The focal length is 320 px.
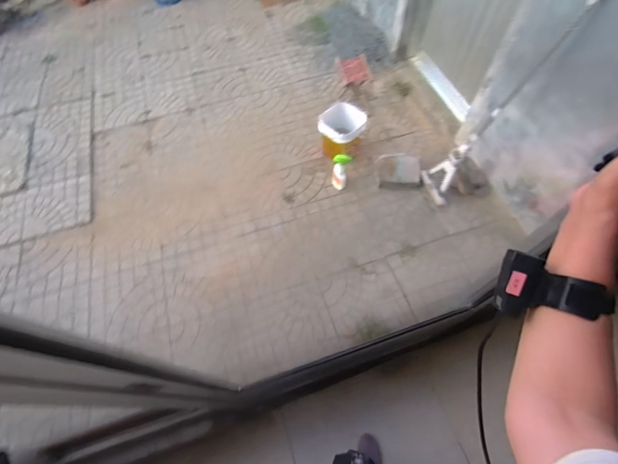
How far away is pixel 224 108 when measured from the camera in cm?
241.0

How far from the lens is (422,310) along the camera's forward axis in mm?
1617

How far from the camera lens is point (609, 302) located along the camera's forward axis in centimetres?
30.7

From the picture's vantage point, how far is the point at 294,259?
5.810ft

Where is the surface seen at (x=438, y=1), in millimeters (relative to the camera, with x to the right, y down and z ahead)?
(855, -1523, 2138)

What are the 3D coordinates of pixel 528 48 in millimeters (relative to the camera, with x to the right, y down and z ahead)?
(986, -825, 1451)

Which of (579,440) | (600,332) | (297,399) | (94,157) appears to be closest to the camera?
(579,440)

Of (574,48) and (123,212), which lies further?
(123,212)

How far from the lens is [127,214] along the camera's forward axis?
196.2cm

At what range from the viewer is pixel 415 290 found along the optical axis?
5.447ft

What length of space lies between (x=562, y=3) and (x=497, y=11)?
583 millimetres

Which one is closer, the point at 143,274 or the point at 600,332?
the point at 600,332

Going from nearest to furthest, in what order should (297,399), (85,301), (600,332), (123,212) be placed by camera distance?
(600,332)
(297,399)
(85,301)
(123,212)

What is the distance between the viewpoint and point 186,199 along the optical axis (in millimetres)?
2039

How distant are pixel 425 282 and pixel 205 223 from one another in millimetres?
1312

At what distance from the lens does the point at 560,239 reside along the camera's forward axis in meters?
0.343

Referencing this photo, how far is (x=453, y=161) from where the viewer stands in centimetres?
175.1

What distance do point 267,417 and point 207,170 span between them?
1559mm

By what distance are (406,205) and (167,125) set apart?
179.6 centimetres

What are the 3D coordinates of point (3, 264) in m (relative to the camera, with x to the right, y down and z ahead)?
(-1.777, 0.190, 1.819)

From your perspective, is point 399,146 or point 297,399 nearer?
point 297,399

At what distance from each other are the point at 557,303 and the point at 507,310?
44 mm

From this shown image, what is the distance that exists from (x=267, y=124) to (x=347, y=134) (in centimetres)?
70.3
